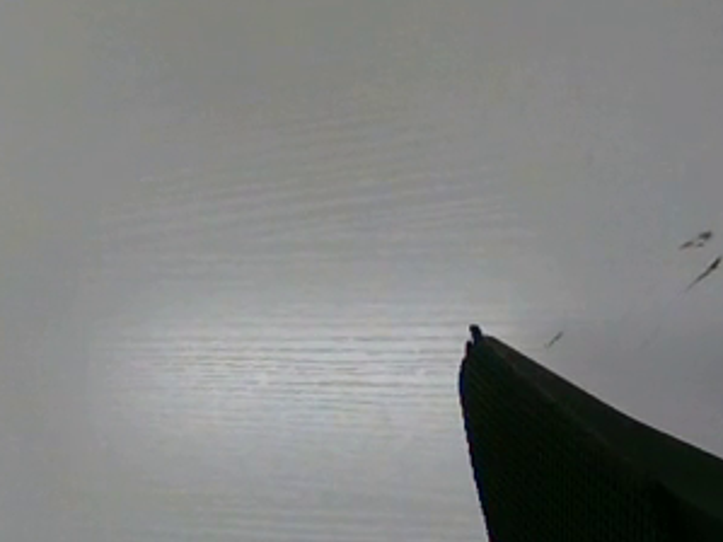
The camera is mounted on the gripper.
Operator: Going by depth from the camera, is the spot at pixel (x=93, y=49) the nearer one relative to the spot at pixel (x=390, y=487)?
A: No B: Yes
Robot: A
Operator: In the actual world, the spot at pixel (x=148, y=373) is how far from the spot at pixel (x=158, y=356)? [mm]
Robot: 9 mm.
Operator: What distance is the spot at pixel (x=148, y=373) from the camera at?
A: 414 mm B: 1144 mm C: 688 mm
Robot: A
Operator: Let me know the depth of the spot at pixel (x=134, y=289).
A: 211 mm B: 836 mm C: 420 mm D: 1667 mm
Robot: C
